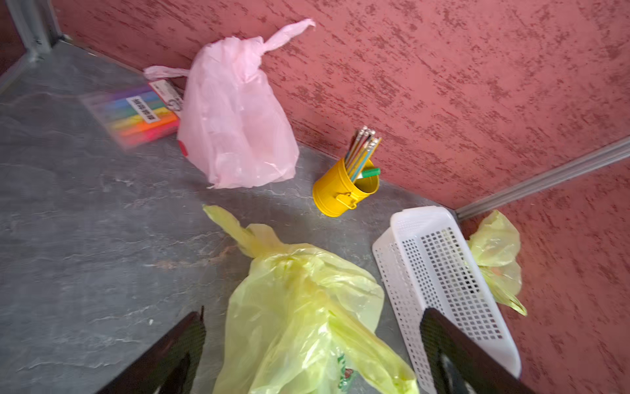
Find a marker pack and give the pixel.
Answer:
[136, 115]

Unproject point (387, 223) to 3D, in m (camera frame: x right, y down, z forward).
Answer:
(0.202, 0.071, 0.599)

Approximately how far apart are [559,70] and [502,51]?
0.440ft

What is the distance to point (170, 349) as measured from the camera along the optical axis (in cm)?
7.4

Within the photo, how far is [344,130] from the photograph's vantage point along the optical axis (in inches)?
21.24

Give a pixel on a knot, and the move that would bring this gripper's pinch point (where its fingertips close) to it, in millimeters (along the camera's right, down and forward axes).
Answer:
(290, 255), offset (-25, 13, 151)

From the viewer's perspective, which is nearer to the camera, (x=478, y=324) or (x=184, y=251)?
(x=184, y=251)

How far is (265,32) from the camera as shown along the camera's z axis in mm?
365

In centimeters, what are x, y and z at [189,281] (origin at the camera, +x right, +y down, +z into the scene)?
(-17.2, 11.3, 31.0)

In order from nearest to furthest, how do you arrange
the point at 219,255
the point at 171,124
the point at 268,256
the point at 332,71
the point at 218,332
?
the point at 268,256 < the point at 218,332 < the point at 219,255 < the point at 171,124 < the point at 332,71

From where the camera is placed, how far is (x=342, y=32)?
36.4cm

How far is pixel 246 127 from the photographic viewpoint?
0.322 meters

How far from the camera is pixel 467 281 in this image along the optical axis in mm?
549

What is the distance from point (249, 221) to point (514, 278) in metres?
0.801

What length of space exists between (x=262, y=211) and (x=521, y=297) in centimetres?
83.5

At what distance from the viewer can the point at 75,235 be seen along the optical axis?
268 mm

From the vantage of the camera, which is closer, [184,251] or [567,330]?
[184,251]

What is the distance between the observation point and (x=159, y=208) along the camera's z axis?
32.7cm

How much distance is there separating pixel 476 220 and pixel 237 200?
88.3 cm
